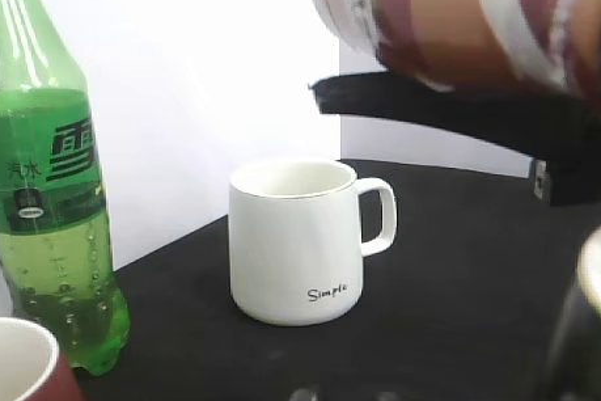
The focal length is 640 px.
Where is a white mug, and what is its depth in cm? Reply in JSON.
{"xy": [297, 239], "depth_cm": 37.6}
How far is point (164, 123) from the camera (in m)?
0.495
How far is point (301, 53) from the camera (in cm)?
62.8
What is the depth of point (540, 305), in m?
0.413
